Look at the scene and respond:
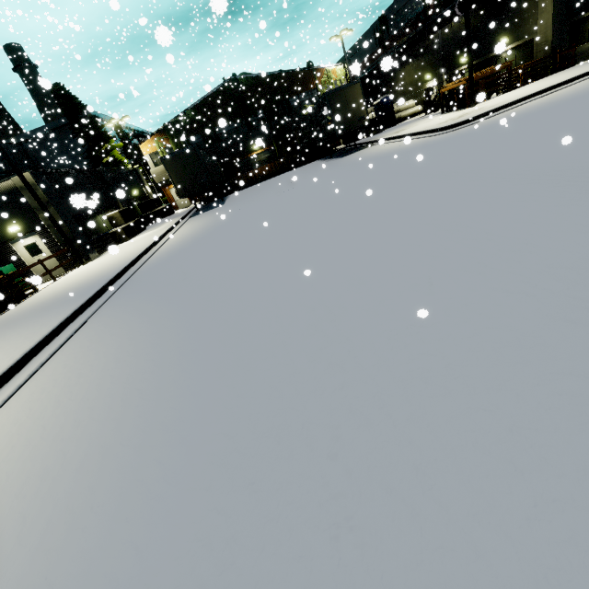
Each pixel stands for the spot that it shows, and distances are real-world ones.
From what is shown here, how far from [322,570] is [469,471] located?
3.28 feet

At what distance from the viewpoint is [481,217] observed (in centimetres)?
469

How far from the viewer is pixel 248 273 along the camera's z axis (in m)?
6.19

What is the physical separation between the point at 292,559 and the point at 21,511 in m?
2.67

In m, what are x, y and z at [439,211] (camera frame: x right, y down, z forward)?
(2.75, -1.58, 5.59)

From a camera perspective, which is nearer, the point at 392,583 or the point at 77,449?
the point at 392,583

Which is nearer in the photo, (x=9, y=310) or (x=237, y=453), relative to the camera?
(x=237, y=453)

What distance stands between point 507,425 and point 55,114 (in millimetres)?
66481

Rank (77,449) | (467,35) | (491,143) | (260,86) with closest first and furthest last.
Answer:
(77,449), (491,143), (467,35), (260,86)

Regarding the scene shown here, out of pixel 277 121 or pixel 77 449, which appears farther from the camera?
pixel 277 121

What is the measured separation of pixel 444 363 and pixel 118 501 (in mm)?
2912

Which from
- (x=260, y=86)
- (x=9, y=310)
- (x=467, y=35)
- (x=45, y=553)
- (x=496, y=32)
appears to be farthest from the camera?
(x=260, y=86)

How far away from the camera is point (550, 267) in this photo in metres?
3.06

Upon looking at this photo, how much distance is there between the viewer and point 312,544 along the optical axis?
1.69 meters

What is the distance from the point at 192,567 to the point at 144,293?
706 centimetres

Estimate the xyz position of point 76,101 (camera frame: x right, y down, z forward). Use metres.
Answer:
(-21.34, -18.90, 28.88)

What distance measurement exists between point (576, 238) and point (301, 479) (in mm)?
3898

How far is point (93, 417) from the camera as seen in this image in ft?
11.7

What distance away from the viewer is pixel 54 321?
7125mm

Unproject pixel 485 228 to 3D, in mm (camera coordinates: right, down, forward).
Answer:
(2794, -963, 4309)

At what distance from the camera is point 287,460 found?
2203 mm

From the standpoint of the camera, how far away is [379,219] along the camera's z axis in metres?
6.37

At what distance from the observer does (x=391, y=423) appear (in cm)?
217
